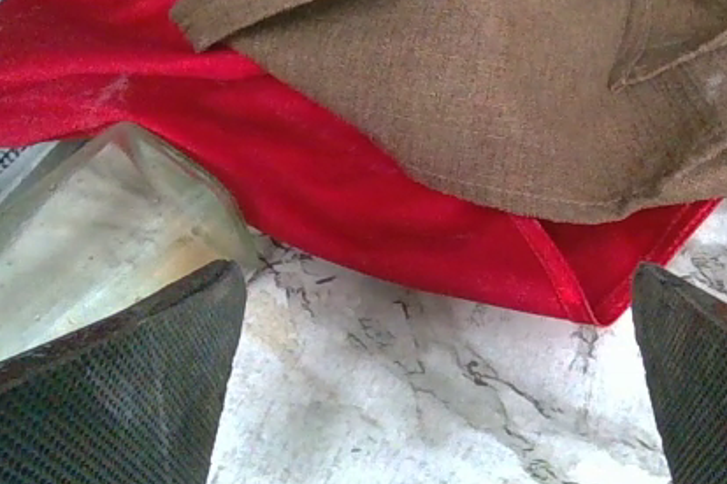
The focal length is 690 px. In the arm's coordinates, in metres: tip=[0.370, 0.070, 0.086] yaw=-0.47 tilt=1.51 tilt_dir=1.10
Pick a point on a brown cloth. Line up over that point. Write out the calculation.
Brown cloth: at (548, 34)
Where the gripper would land: (414, 404)
Gap right in the picture ≈ 0.047 m
Gap up in the picture ≈ 0.121 m
Picture right, in the arm's axes = (cos(yaw), sin(yaw)) = (cos(-0.47), sin(-0.47)) = (0.892, -0.453)
Picture up, in the arm's axes = (-sin(yaw), cos(yaw)) = (0.453, 0.892)
Move = gap right × picture right + gap up × picture up = 0.047 × (0.892, -0.453) + 0.121 × (0.453, 0.892) = (0.097, 0.087) m
Target = tip + move = (0.370, 0.070) + (0.097, 0.087) = (0.467, 0.157) m
Distance to move = √(0.097² + 0.087²) = 0.130 m
Lined up before moving (within 0.02 m)? 0.130 ≥ 0.02, so no
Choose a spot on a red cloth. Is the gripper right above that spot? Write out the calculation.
Red cloth: at (144, 69)
Where the gripper would land: (414, 404)
Gap right in the picture ≈ -0.100 m
Gap up in the picture ≈ 0.108 m
Picture right, in the arm's axes = (cos(yaw), sin(yaw)) = (cos(-0.47), sin(-0.47)) = (0.892, -0.453)
Picture up, in the arm's axes = (-sin(yaw), cos(yaw)) = (0.453, 0.892)
Move = gap right × picture right + gap up × picture up = -0.100 × (0.892, -0.453) + 0.108 × (0.453, 0.892) = (-0.040, 0.142) m
Target = tip + move = (0.370, 0.070) + (-0.040, 0.142) = (0.330, 0.212) m
Distance to move = √((-0.040)² + 0.142²) = 0.148 m
Lined up (within 0.02 m)? 0.148 ≥ 0.02, so no
